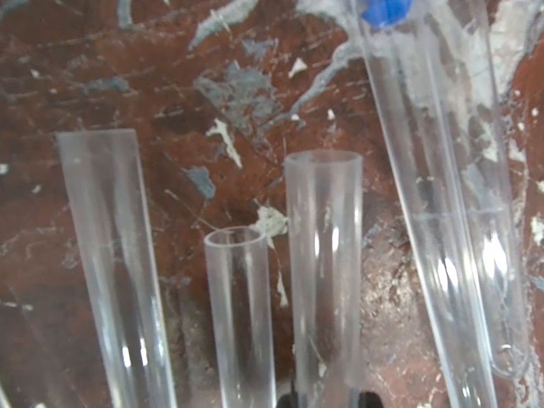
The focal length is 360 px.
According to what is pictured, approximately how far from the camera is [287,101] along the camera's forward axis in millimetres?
93

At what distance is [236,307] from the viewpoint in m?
0.102

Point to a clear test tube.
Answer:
[324,251]

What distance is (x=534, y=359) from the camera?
0.109 metres

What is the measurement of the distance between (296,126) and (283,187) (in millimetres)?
16

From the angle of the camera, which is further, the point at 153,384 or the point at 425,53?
the point at 153,384

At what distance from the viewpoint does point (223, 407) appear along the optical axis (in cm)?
11.3

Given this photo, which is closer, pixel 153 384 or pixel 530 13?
pixel 530 13

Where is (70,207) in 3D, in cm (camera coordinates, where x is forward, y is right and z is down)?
(10.1, -4.9, 0.1)

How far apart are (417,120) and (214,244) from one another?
62mm

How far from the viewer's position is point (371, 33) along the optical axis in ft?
0.284

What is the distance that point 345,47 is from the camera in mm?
90

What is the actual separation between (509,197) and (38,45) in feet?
0.414

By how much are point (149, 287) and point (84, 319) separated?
1.9 centimetres

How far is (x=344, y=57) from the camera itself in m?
0.091

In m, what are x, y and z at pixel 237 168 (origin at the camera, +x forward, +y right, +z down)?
(0.097, -0.008, -0.009)

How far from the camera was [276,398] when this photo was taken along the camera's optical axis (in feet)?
0.343
